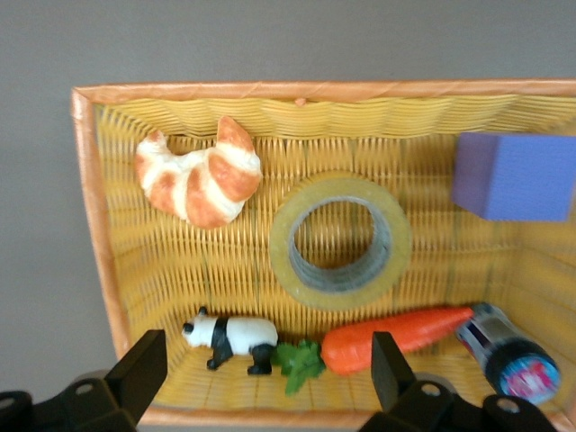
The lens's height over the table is 31.6 cm.
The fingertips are 17.1 cm off the table.
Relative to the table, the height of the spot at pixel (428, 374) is 2.5 cm.
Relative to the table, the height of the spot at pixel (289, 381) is 4.5 cm.
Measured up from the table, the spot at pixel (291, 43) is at 0.0 cm.
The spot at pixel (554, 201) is 6.7 cm above the table.
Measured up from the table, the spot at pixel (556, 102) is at 5.2 cm.
